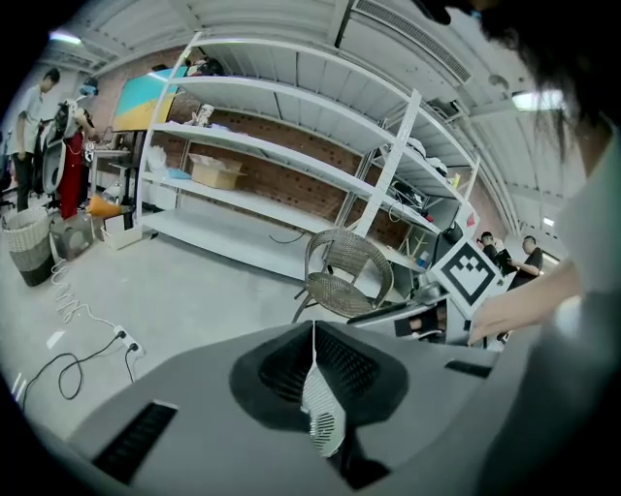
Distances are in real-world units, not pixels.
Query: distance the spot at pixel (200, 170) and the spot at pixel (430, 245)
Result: about 2.36 m
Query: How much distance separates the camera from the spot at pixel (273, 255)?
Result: about 1.35 m
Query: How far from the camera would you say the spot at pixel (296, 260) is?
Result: about 1.43 m
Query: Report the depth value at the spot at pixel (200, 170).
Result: about 0.95 m
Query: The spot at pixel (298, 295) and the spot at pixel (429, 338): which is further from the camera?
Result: the spot at pixel (298, 295)
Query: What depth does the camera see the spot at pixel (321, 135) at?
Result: about 1.27 m
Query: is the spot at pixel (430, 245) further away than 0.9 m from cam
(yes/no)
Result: yes
